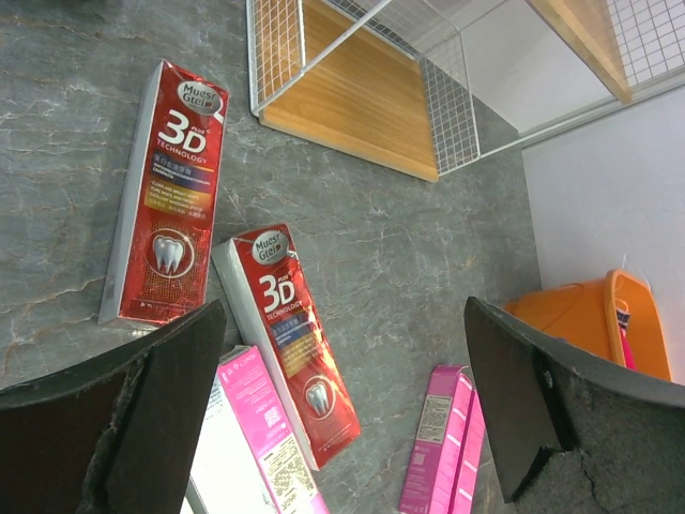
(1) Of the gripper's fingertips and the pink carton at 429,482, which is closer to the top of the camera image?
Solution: the gripper's fingertips
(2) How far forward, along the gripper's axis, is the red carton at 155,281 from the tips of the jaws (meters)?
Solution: 0.082 m
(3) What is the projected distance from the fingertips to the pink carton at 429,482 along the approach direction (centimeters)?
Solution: 1.5 cm
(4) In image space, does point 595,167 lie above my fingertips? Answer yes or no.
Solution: yes
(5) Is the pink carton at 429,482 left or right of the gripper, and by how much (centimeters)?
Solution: right: 8.5 cm
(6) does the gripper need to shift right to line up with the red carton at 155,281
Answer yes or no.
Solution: no
